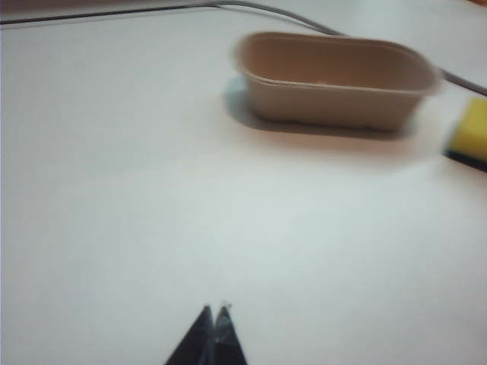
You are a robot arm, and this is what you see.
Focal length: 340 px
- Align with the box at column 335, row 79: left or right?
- right
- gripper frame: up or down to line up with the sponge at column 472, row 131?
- down
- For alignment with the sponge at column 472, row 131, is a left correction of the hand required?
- nope
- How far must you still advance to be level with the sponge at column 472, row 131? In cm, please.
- 20.7 cm
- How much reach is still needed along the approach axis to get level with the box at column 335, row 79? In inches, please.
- 12.3 in
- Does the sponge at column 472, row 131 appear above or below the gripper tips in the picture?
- above
